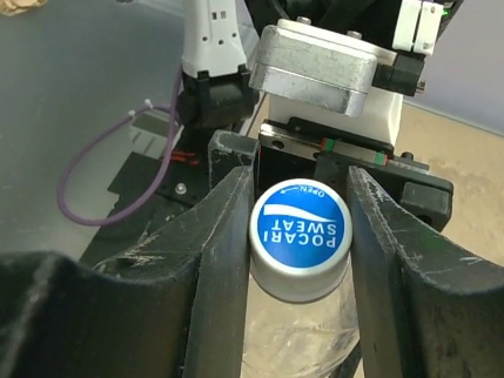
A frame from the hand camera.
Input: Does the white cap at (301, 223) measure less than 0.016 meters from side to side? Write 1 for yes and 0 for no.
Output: 0
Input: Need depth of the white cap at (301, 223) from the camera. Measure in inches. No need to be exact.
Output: It's about 5 inches away.
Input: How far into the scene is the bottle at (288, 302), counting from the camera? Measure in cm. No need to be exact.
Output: Maybe 12 centimeters.
